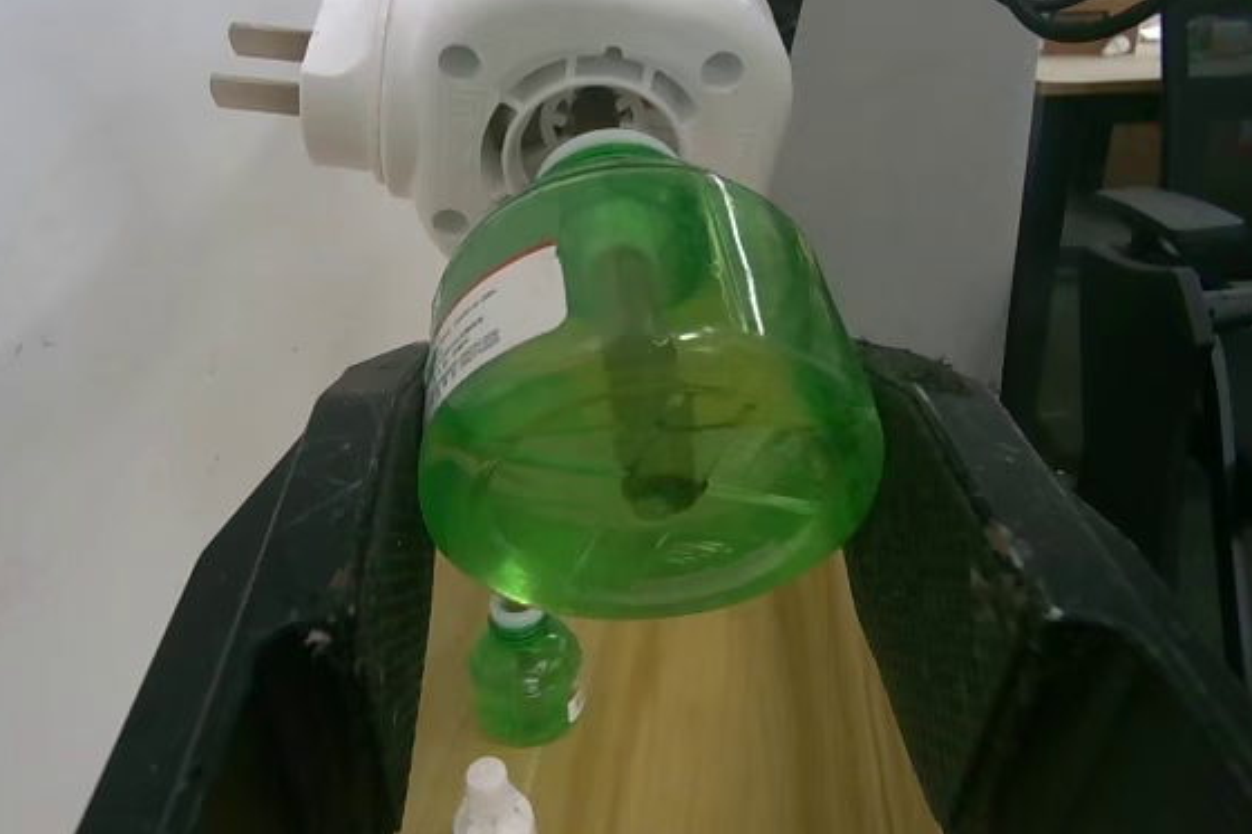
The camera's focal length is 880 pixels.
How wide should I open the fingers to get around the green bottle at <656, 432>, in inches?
1.5 inches

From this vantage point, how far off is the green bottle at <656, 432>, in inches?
2.9 inches

